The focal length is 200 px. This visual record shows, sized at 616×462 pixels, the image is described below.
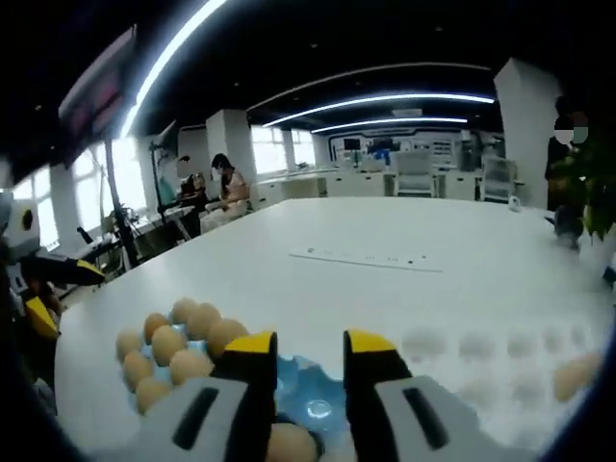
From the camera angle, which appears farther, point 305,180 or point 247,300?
point 305,180

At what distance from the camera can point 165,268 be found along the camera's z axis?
1.387 ft

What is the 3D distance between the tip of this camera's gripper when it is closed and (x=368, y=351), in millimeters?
51

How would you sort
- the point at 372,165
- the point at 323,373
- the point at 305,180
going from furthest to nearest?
the point at 305,180, the point at 372,165, the point at 323,373

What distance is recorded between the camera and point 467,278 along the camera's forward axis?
0.234 m

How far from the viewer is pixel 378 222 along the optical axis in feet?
1.737

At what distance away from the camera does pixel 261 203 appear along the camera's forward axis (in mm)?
3451

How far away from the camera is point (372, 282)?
0.919 feet

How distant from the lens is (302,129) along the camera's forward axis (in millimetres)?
5826

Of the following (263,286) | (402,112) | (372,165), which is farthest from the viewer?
(402,112)

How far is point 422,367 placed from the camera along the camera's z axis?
0.133m

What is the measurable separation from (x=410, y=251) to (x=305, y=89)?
443.1cm

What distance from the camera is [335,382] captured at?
12.3 cm

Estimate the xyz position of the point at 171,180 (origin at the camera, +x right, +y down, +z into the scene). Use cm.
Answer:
(-119.8, -49.9, 139.0)

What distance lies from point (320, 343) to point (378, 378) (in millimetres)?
143

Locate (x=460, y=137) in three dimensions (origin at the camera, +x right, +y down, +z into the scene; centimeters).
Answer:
(487.9, -329.8, 460.9)

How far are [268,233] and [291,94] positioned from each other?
4.407 meters

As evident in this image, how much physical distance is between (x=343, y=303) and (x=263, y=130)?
19.756ft

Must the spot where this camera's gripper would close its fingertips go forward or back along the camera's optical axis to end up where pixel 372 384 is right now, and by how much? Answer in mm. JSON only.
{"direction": "back", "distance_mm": 70}

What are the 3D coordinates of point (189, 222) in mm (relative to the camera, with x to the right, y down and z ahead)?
(-1380, -175, 1992)

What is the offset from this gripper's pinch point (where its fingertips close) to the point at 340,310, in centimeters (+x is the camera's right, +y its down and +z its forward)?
(2.5, 3.4, 10.8)

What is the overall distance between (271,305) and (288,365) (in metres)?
0.124

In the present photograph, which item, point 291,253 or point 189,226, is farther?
point 189,226

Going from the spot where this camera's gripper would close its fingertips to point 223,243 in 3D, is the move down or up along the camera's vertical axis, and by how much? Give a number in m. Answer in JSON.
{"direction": "up", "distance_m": 0.041}

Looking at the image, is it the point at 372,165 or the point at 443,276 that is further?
the point at 372,165

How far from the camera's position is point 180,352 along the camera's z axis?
0.120 meters

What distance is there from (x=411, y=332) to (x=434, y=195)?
243.4 centimetres
